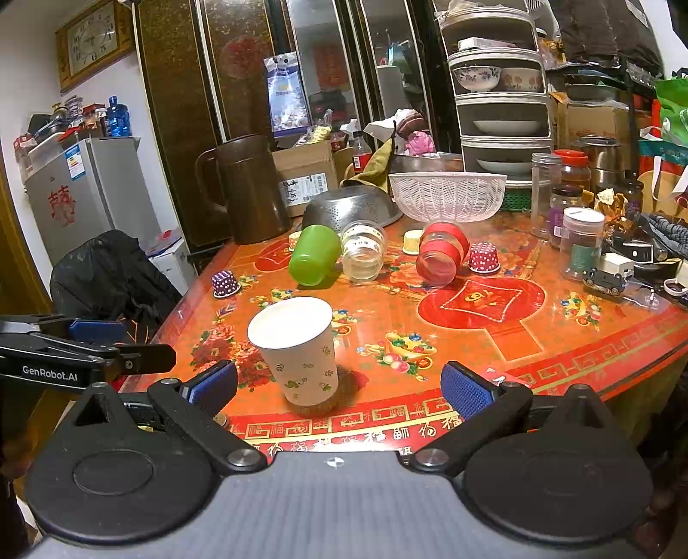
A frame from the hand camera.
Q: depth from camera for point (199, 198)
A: 126.0 centimeters
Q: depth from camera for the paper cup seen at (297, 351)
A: 22.2 centimeters
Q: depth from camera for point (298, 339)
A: 22.5 centimeters
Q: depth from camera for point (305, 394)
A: 25.2 centimeters
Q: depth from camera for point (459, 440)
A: 6.2 centimeters
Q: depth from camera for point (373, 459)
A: 5.8 centimeters
